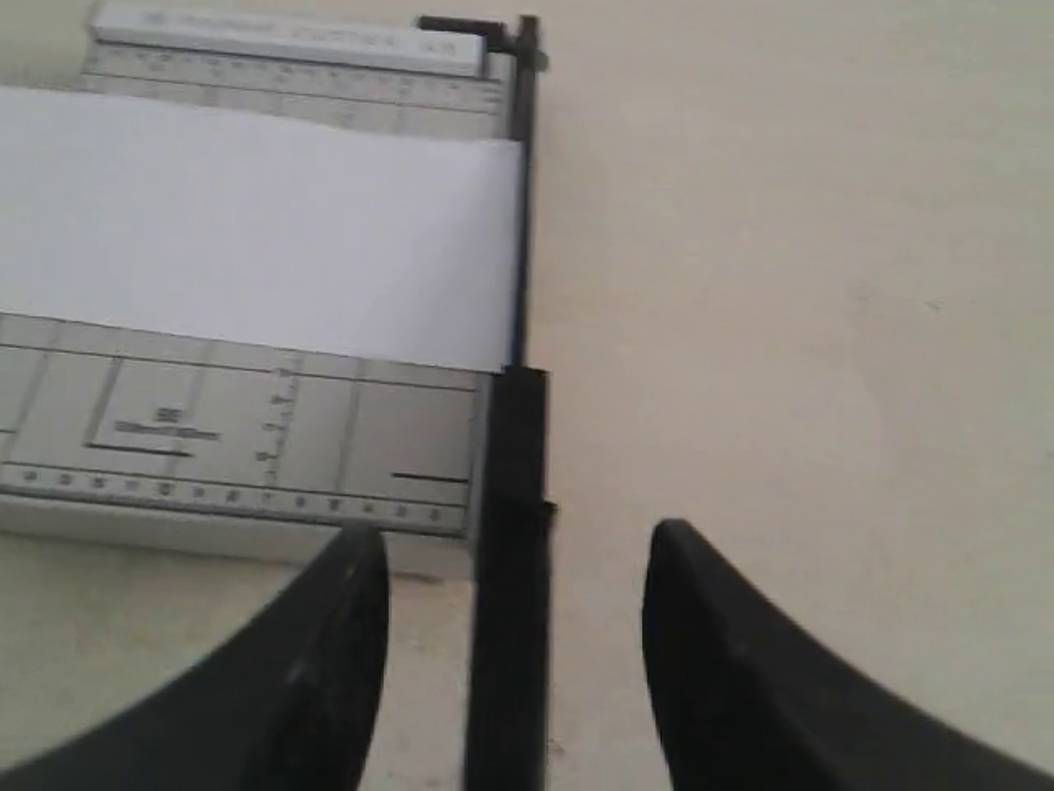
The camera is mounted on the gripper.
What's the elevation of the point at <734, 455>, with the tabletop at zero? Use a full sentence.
Relative to the tabletop, the height of the point at <734, 455> is 0.0cm.
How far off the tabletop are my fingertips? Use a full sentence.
The fingertips are 14.9cm off the tabletop.
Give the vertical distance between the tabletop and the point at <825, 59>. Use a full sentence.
Relative to the tabletop, the height of the point at <825, 59> is 0.0cm.
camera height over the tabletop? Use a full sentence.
The lens's height over the tabletop is 26.8cm.
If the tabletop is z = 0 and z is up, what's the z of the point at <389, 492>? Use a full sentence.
Measured up from the tabletop, the point at <389, 492> is at 3.7cm.
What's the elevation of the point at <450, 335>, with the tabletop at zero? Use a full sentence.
Measured up from the tabletop, the point at <450, 335> is at 3.6cm.
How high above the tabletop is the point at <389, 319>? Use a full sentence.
Relative to the tabletop, the height of the point at <389, 319> is 3.6cm.
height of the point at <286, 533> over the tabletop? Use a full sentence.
The point at <286, 533> is 3.2cm above the tabletop.
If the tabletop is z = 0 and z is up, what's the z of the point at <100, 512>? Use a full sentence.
Relative to the tabletop, the height of the point at <100, 512> is 3.5cm.
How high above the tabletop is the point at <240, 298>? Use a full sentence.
The point at <240, 298> is 3.6cm above the tabletop.
